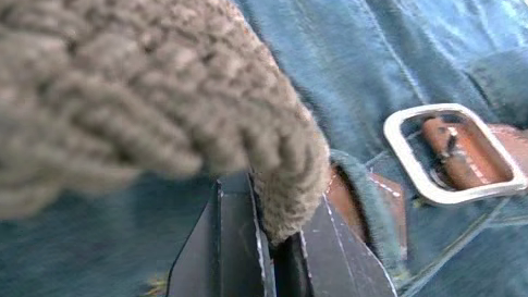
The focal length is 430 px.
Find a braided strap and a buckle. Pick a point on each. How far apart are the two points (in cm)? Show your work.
Braided strap: pixel (56, 58), depth ≈ 4.6 cm
Buckle: pixel (436, 194), depth ≈ 15.8 cm
Difference across the image ≈ 9.9 cm
Depth difference = 15.8 - 4.6 = 11.2 cm
Distance = √(difference across the image² + depth difference²) = √(9.9² + 11.2²) = 14.9 cm
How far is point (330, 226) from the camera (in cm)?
7.2
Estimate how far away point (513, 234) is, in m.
0.18
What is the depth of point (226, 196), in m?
0.08
